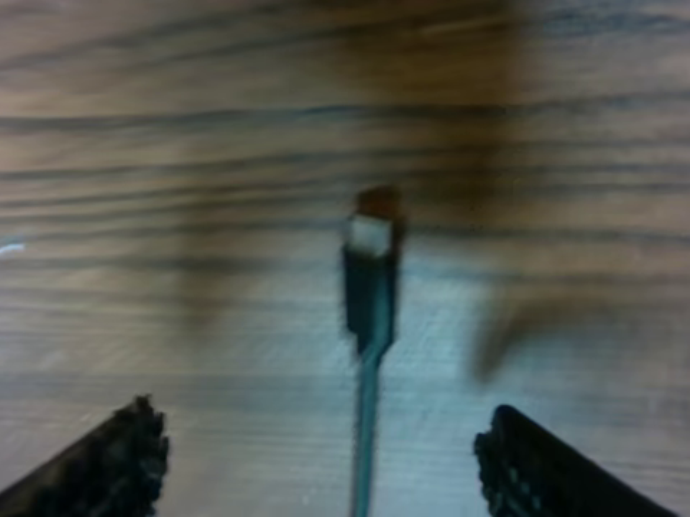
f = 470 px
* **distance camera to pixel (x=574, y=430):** 10.9 centimetres
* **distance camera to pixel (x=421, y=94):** 7.8 centimetres
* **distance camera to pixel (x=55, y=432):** 13.2 centimetres
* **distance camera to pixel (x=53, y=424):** 13.0 centimetres
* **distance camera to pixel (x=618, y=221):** 8.4 centimetres
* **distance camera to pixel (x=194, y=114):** 8.3 centimetres
